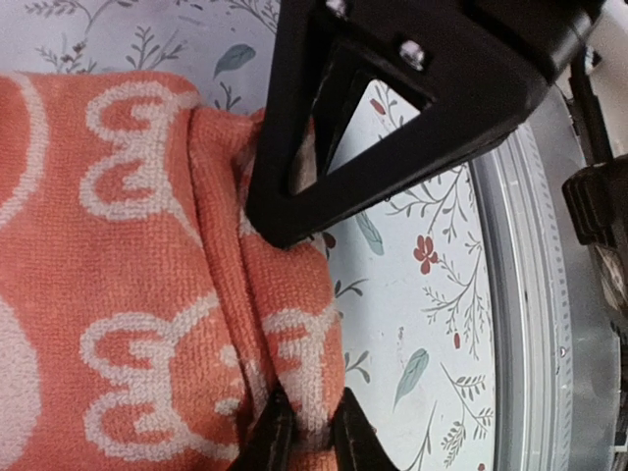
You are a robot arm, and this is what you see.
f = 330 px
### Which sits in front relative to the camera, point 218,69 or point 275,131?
Point 275,131

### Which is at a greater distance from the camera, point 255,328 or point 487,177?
Point 487,177

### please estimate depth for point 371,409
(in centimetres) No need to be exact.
12 centimeters

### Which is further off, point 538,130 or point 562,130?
Point 562,130

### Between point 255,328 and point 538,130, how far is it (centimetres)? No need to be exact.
41 centimeters

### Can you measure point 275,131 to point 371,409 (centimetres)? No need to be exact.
11 centimeters

